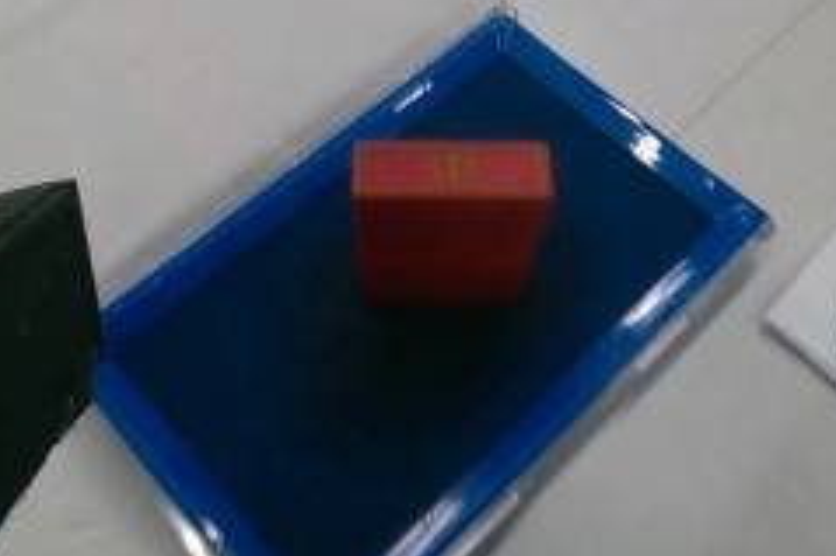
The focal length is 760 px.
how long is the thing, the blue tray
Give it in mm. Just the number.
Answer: 130
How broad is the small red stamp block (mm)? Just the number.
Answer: 31
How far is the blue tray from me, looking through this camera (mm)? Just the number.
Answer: 148
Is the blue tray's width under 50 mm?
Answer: Nope.
